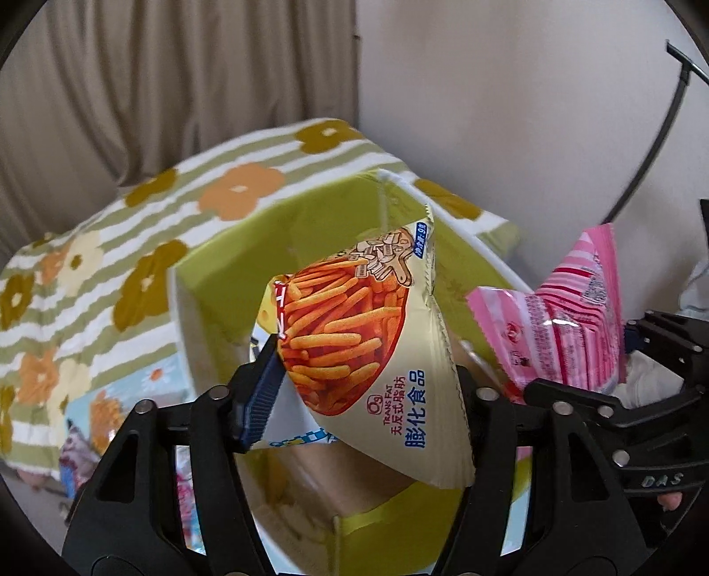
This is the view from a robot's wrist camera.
Operator: Measured from the camera, is point (x=251, y=226) farther than point (x=304, y=104)?
Robot: No
Operator: Measured from the camera, is point (x=405, y=430) farther than point (x=437, y=157)?
Robot: No
Operator: Measured from the camera, is point (x=329, y=196) farther than point (x=484, y=229)?
Robot: No
Operator: How far does the camera sit from point (x=419, y=97)? [centimeters]
Robot: The depth of point (x=419, y=97) is 83.7 cm.
Operator: Distance between point (x=405, y=430) and point (x=304, y=104) please
[centimeters]
Robot: distance from point (x=405, y=430) to point (x=304, y=104) is roughly 142.4 cm
